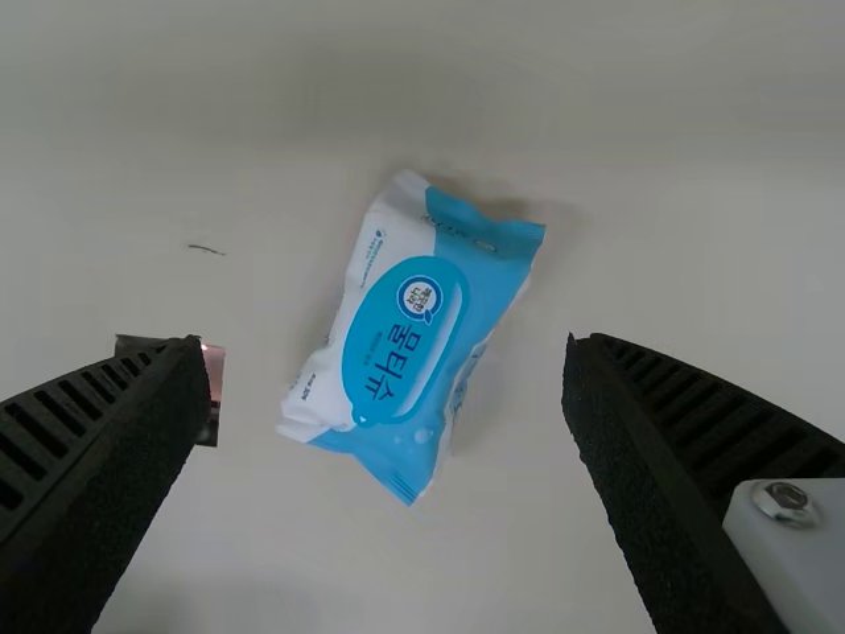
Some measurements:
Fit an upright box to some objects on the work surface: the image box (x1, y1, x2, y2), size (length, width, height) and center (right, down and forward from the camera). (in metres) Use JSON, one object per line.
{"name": "blue wet wipe pack", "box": [277, 170, 544, 505], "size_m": [0.145, 0.080, 0.048], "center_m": [-0.007, 0.008, 0.259]}

